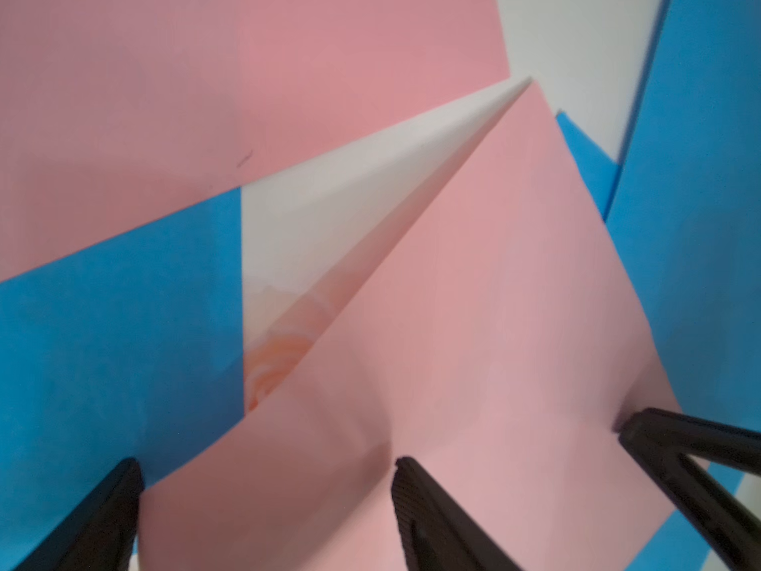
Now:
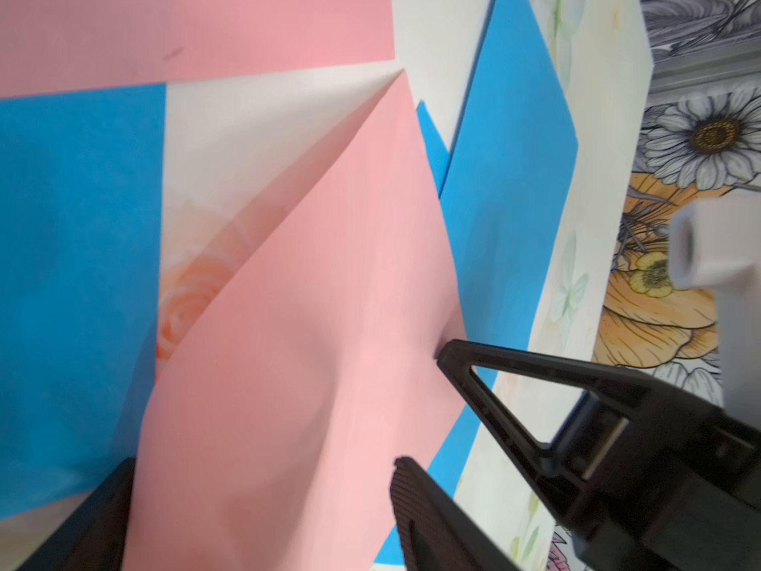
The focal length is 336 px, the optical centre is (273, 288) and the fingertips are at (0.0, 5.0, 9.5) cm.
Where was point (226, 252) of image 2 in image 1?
[307, 327]
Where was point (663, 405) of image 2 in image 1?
out of view
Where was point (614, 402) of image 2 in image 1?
out of view
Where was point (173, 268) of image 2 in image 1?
[256, 349]
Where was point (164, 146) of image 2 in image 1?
[241, 242]
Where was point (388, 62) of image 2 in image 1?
[505, 82]
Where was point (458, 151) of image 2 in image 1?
[631, 164]
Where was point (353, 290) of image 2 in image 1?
[467, 353]
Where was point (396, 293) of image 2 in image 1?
[535, 352]
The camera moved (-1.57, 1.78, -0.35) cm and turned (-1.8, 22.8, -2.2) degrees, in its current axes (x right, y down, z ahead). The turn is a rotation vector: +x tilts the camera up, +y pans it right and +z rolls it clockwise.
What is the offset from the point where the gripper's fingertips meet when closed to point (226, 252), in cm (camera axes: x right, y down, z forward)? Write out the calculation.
In image 1: (307, 327)
Lens distortion: small
Corrected for the turn = (307, 327) rotated by (1.8, -22.8, 2.2) degrees = (169, 316)
Disparity in y = 316 - 252 = 64 px
Pixels from centre = 316 - 288 = 28 px
Depth = (focal length · move down - pixels from centre · move ahead) / disparity = (336 · 1.78 - 28 · (-0.35)) / 64 = (598.08 - (-9.8)) / 64 = 607.88 / 64 = 9.5 cm
Right of the camera = (x - centre x) · depth / focal length = (226 - 273) · 9.5 / 336 = -1.3 cm
Down from the camera = (y - centre y) · depth / focal length = (252 - 288) · 9.5 / 336 = -1.0 cm
Offset = (right, down, depth) - fingertips = (-1.3, -1.0, 9.5) - (0.0, 5.0, 9.5) = (-1.3, -6.0, 0.0) cm
Would the fingertips close on that exact spot? no
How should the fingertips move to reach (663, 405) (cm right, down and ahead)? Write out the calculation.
In image 1: out of view, so can't triangulate
Depth ≈ 13.2 cm
Right of the camera ≈ 15.4 cm
Down from the camera ≈ 4.3 cm
Offset = (right, down, depth) - fingertips = (15.4, 4.3, 13.2) - (0.0, 5.0, 9.5) = (15.4, -0.7, 3.7) cm
Would the fingertips close on that exact spot? no
